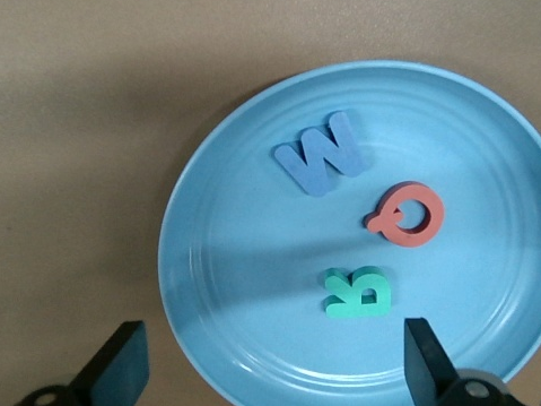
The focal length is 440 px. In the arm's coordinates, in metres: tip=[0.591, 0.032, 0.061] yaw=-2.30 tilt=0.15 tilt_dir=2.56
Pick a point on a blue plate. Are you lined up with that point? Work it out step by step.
Blue plate: at (249, 243)
Where the gripper would land: (280, 251)
Error right in the picture ≈ -0.015 m
Error up in the picture ≈ 0.005 m
Picture right, in the arm's axes = (cos(yaw), sin(yaw)) = (cos(-2.30), sin(-2.30)) = (-0.666, -0.746)
Picture up, in the arm's axes = (-sin(yaw), cos(yaw)) = (0.746, -0.666)
Move = error right × picture right + error up × picture up = -0.015 × (-0.666, -0.746) + 0.005 × (0.746, -0.666) = (0.014, 0.008) m
Target = tip + move = (0.591, 0.032) + (0.014, 0.008) = (0.605, 0.040) m
Distance to move = √(0.014² + 0.008²) = 0.016 m
Lined up (within 0.02 m)? 0.016 < 0.02, so yes
